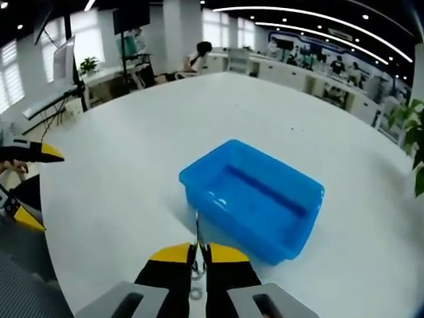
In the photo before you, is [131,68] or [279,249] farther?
[131,68]

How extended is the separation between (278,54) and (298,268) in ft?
19.426

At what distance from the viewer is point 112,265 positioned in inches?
5.85

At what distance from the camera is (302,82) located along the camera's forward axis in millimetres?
2039

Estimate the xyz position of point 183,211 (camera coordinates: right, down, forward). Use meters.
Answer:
(-0.039, 0.073, 0.225)

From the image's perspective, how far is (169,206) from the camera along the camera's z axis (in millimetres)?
229

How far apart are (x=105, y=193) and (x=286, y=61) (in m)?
5.981

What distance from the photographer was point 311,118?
517 millimetres

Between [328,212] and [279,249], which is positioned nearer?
[279,249]

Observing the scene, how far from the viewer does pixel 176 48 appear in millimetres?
3453

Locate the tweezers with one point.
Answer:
[196,233]

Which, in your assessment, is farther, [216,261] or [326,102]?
[326,102]

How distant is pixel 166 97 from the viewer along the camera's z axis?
1.991ft

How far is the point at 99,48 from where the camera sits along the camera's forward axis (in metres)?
2.777

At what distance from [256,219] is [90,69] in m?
3.255

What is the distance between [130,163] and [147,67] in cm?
240.4

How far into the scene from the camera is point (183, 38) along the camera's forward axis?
3343 mm

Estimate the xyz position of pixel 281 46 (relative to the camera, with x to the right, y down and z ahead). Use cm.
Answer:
(228.6, -354.1, 414.7)
